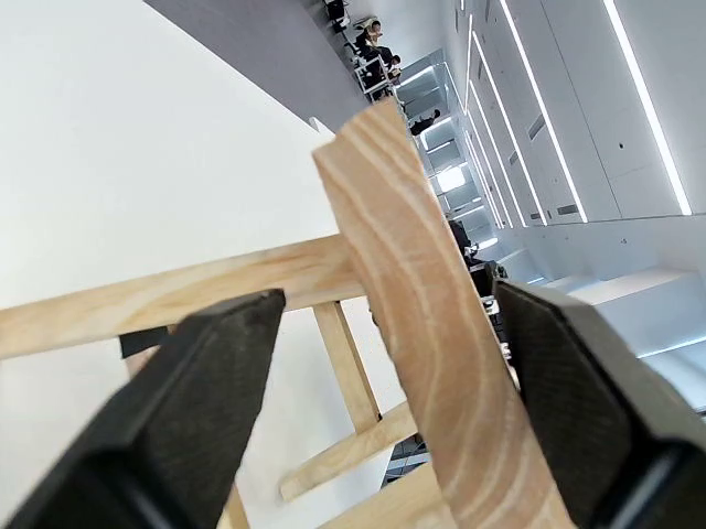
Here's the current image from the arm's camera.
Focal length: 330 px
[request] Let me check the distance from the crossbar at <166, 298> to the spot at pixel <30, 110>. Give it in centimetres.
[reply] Approx. 26.1 centimetres.
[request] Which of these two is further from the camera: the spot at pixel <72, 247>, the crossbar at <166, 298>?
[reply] The spot at pixel <72, 247>.
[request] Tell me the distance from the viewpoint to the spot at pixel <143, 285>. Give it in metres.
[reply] Approx. 0.126 metres.
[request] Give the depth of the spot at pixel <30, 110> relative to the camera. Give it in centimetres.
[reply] Approx. 24.9 centimetres.
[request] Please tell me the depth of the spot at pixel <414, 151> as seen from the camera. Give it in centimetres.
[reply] Approx. 11.0 centimetres.
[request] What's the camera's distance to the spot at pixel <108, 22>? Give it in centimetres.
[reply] Approx. 35.4 centimetres.
